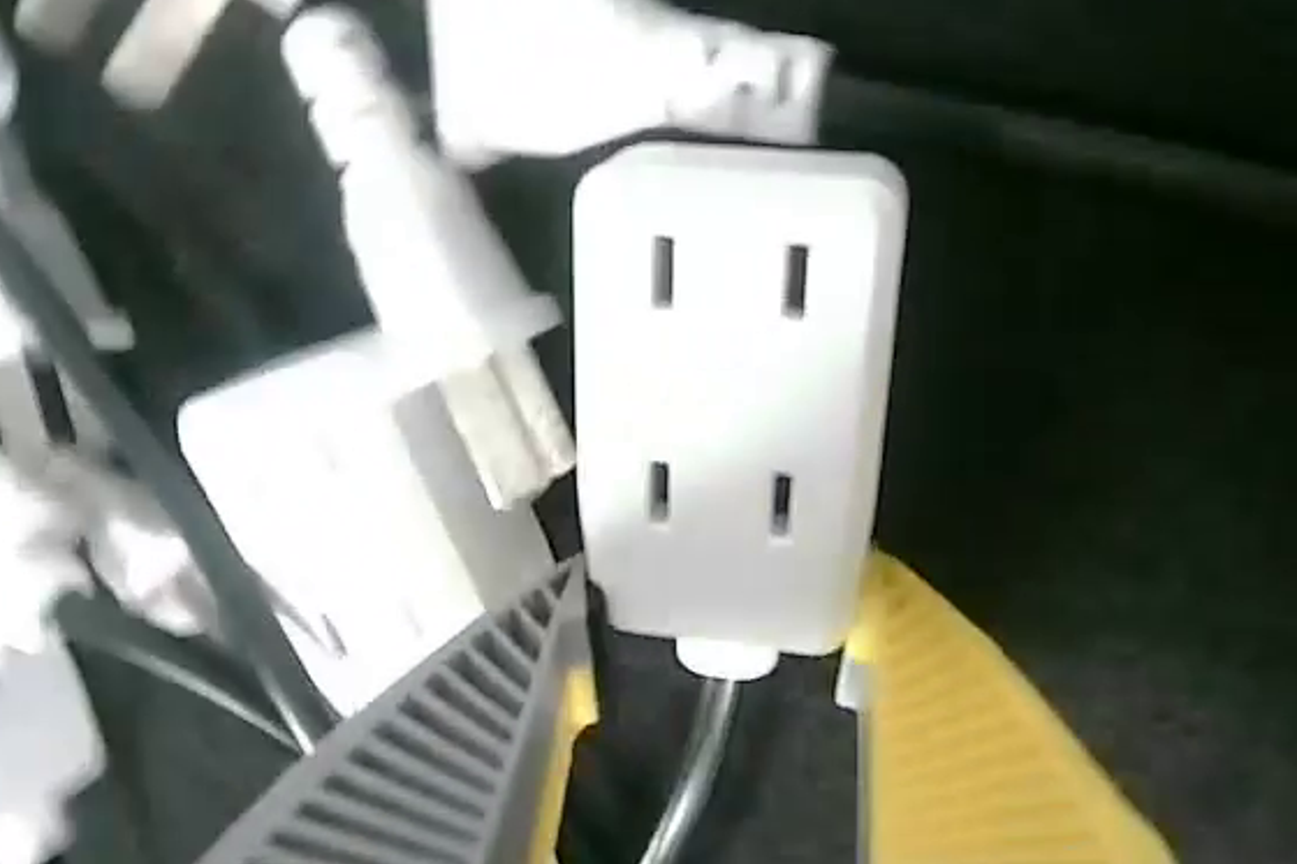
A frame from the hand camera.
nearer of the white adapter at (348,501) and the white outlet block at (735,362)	white outlet block
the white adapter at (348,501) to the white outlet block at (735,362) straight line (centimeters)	6.0
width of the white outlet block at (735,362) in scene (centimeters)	3.2
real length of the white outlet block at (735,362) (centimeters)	5.9
